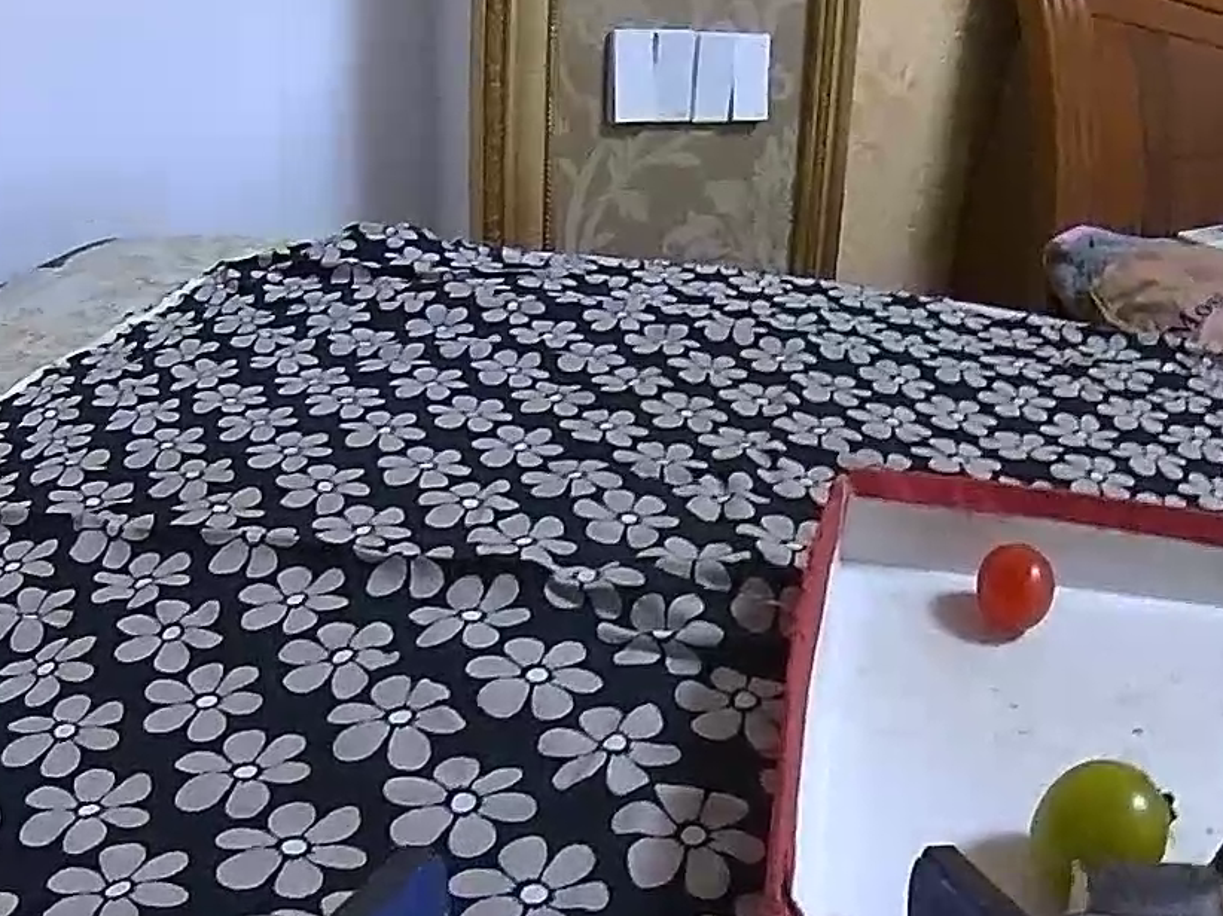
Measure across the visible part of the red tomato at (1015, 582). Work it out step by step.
True size ~ 2.9 cm
Opposite edges: (1015, 543), (1015, 635)
Apparent size = 635 - 543 = 92 px
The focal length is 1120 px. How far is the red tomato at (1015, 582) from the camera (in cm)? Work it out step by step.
Distance = focal length * true size / apparent size = 1120 * 2.9 / 92 = 35.3 cm
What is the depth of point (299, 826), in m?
0.27
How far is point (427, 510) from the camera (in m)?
0.41
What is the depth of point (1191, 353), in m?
0.62
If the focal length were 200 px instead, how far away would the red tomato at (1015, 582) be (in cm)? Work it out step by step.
Distance = focal length * true size / apparent size = 200 * 2.9 / 92 = 6.3 cm
